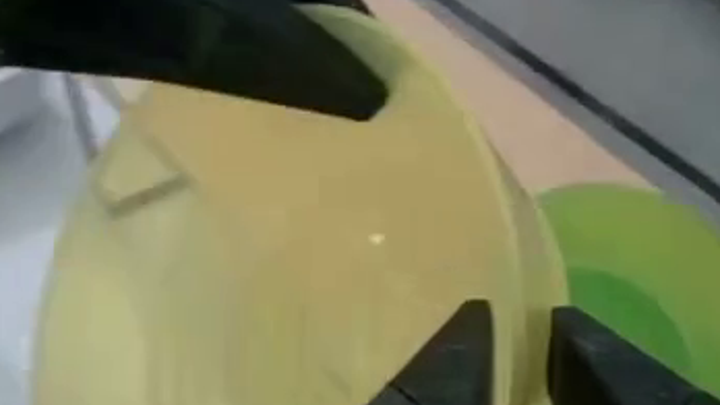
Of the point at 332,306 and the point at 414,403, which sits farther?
the point at 332,306

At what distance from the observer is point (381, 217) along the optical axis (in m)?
0.165

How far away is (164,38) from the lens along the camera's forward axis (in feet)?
0.467

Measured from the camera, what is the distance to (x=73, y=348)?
17.7cm

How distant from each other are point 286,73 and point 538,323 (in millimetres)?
76

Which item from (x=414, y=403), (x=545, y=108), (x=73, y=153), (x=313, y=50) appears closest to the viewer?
(x=414, y=403)

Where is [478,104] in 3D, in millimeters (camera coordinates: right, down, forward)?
(74, -60, 406)

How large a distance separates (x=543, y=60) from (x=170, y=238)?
6.882ft

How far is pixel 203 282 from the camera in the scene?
186 millimetres

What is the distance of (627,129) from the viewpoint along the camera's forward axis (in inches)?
76.43

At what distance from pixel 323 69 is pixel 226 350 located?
80 millimetres

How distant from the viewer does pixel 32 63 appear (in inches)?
5.75

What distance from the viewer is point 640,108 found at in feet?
6.602

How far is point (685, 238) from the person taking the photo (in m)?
0.289

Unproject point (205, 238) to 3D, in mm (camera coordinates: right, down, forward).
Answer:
(-40, 10, 186)

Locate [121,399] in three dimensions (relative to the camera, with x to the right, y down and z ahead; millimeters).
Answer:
(-59, 49, 176)

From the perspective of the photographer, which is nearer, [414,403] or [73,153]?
[414,403]

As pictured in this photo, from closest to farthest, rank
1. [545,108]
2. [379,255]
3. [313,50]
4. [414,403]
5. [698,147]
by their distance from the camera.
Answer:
1. [414,403]
2. [313,50]
3. [379,255]
4. [545,108]
5. [698,147]

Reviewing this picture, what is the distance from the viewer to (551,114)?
405 millimetres

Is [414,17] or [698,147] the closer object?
[414,17]

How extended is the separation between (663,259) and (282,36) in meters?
0.232

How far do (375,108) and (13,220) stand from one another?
1.525 feet
